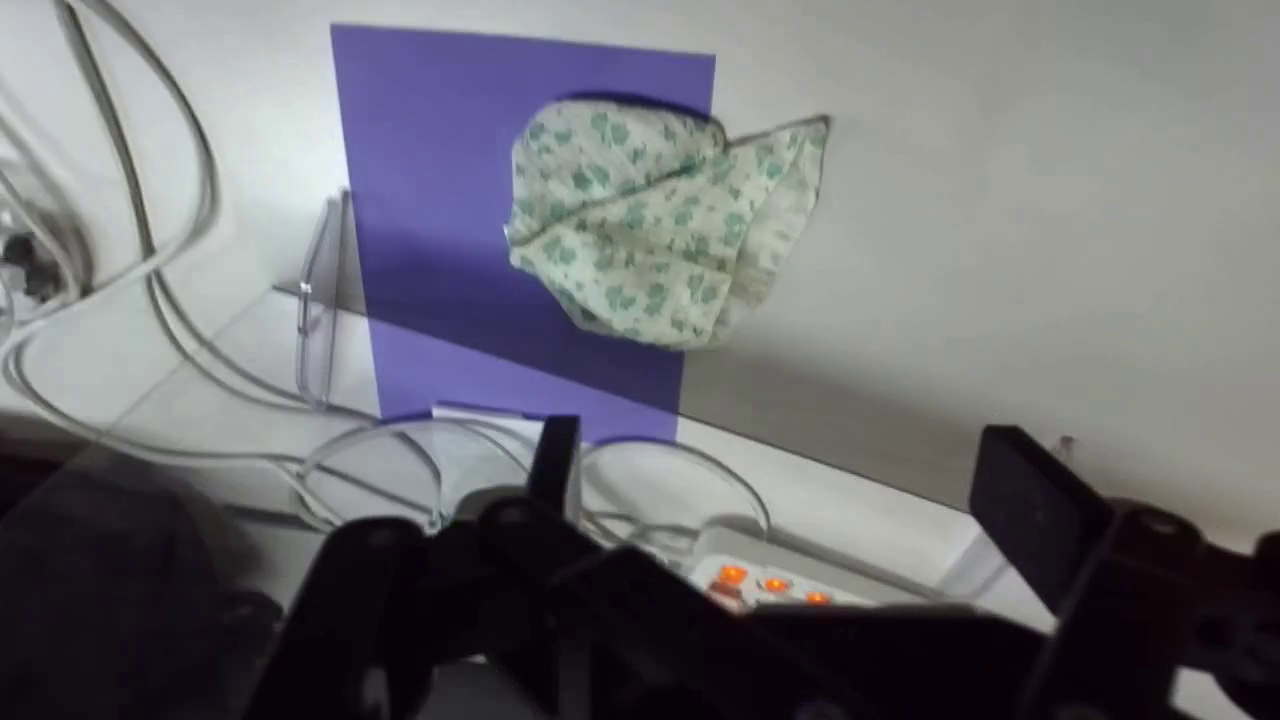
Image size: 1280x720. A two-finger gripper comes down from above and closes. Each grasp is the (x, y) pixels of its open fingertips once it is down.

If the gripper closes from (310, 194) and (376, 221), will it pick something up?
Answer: No

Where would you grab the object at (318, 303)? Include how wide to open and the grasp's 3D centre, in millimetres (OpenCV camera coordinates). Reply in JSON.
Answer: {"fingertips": [[290, 296], [348, 313]], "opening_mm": 45, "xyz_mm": [-252, -46, 572]}

